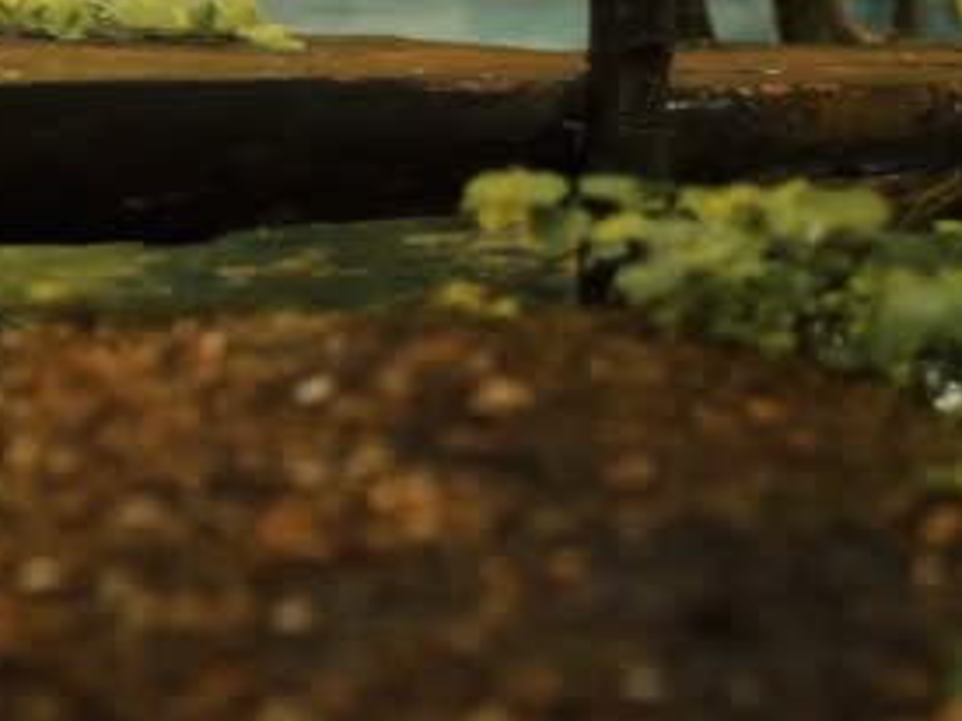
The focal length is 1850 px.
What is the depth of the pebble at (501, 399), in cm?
247.7
